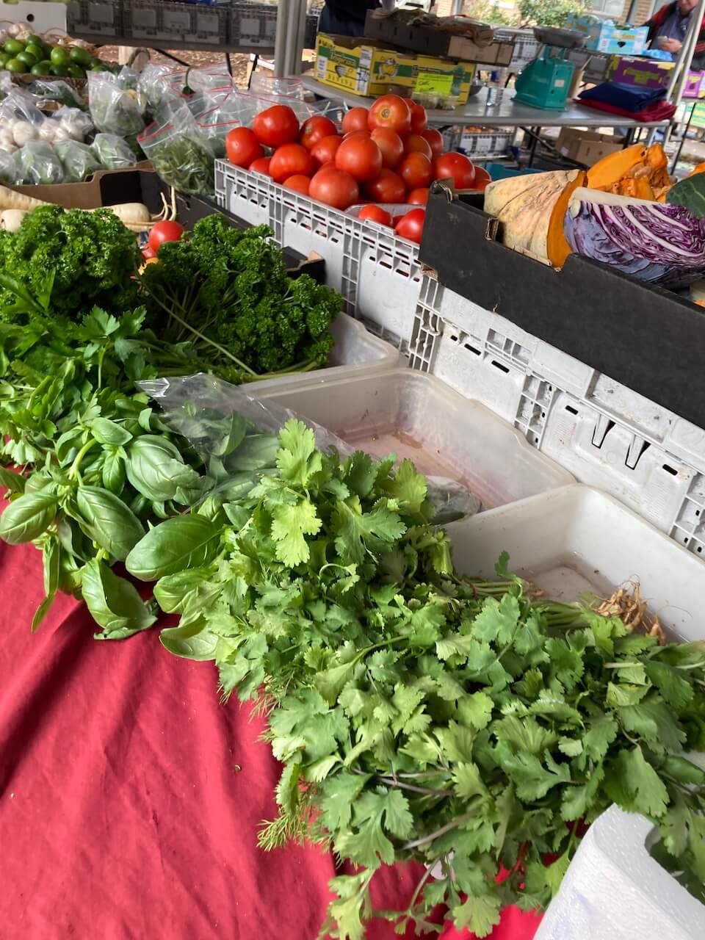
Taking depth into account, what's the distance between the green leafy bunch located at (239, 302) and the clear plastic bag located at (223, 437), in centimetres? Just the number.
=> 30.7
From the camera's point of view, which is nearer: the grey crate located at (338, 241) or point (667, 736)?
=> point (667, 736)
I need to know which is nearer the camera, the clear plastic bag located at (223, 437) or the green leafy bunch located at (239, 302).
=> clear plastic bag
